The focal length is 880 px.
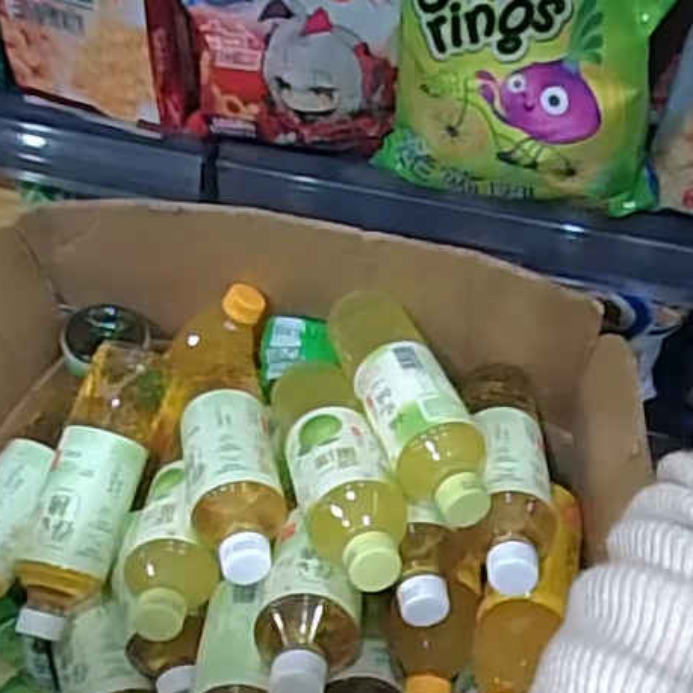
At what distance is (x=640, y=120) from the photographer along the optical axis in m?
0.496

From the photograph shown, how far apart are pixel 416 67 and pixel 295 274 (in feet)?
0.732

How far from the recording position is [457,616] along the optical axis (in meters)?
0.567

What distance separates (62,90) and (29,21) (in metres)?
0.048

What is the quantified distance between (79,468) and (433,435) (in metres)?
0.260

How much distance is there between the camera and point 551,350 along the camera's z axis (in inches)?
24.79

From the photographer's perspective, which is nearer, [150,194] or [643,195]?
[643,195]

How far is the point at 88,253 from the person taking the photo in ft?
2.277

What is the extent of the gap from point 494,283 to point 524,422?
0.101 meters

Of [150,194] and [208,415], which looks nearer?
[208,415]

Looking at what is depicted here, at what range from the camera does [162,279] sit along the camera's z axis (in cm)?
71.4

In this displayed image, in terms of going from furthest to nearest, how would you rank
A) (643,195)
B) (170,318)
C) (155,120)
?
1. (170,318)
2. (155,120)
3. (643,195)

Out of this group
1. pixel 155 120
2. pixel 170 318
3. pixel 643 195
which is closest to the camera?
pixel 643 195

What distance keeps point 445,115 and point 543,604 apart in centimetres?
30.0

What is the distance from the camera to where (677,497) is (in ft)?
0.944

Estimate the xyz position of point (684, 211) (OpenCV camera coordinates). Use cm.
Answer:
(22.1, -8.7, 56.0)

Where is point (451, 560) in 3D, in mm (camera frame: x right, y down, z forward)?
(71, 143, 568)

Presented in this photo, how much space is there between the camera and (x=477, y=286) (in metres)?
0.630

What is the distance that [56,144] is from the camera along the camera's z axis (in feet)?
2.261

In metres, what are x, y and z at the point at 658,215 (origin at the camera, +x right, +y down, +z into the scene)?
(0.208, -0.086, 0.571)

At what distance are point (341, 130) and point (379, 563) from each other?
0.293 m

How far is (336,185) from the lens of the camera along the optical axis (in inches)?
25.01
